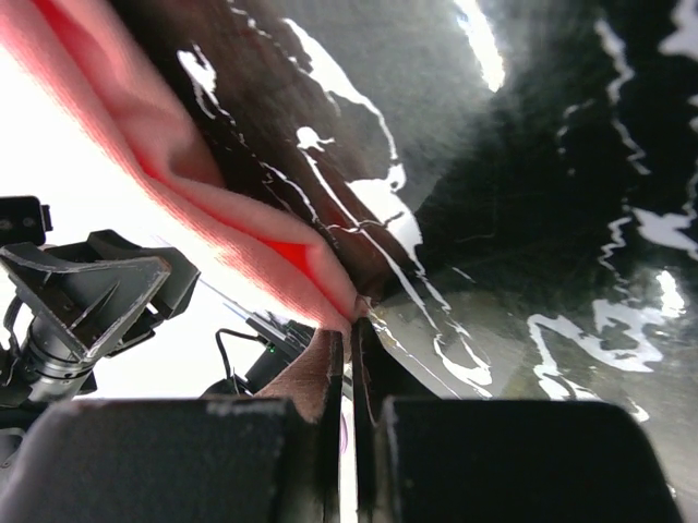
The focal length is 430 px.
Query: Estimate the camera's range to the spot at pixel column 533, row 49. Tell me briefly.
Result: Roughly 3.8 cm.
Query: Give me the range from the camera to the spot at pixel column 119, row 57. Tell me briefly.
Result: Estimated at 8.6 cm.
Query: Please tell me the depth of the spot at pixel column 605, row 272 as seen from the camera. Answer in a sentence.
Result: The camera is 5.5 cm from the spot at pixel column 605, row 272.
Query: Give me the range from the camera to the spot at pixel column 445, row 312. Tell me briefly.
Result: 10.4 cm, roughly.
Query: How far from the camera would you say the spot at pixel column 326, row 397 is? Tell me briefly.
Result: Somewhere near 7.8 cm.
Query: Estimate the distance between the camera and the spot at pixel column 316, row 256. Tell me briefly.
Result: About 11.4 cm from the camera.
Query: Are the camera and the spot at pixel column 288, row 348 separated by more than 26 cm? Answer yes or no.
Result: Yes.
